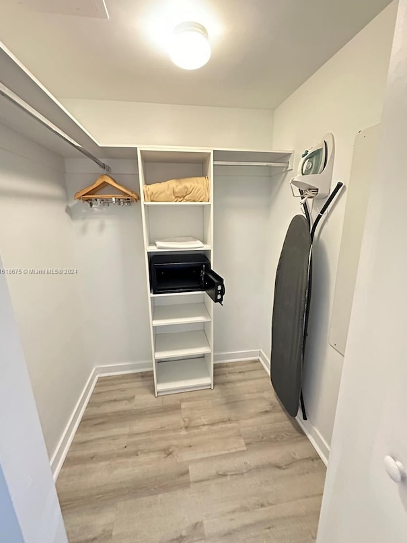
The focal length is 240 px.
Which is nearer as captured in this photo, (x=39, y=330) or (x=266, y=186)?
(x=39, y=330)

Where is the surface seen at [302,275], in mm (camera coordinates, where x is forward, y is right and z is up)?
(1589, 666, -27)

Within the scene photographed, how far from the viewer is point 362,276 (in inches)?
27.6

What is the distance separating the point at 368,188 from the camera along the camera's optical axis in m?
1.15

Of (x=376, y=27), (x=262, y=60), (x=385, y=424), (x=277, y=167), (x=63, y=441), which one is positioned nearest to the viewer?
(x=385, y=424)

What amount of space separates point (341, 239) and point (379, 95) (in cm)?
69

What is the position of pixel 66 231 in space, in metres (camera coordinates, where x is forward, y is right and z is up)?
(1.96, -1.12, 0.33)

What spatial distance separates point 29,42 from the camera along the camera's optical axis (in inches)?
47.3

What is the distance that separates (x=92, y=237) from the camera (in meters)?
2.13

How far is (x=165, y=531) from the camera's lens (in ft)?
4.10

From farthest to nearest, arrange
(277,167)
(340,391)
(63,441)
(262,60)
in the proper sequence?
(277,167) → (63,441) → (262,60) → (340,391)

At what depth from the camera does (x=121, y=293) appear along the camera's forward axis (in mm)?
2293

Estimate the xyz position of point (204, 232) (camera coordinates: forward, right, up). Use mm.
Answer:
(2154, 14, 355)

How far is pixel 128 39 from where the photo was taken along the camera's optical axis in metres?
1.19

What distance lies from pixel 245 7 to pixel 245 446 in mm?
2483

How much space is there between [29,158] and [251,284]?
2.04 m

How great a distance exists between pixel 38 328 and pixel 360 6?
7.54 ft

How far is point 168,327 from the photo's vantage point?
8.02 ft

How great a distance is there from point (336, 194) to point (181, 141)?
1.33 meters

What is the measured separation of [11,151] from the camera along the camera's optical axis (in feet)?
4.25

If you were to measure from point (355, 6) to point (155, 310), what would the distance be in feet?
7.39

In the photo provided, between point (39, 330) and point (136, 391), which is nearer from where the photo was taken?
point (39, 330)
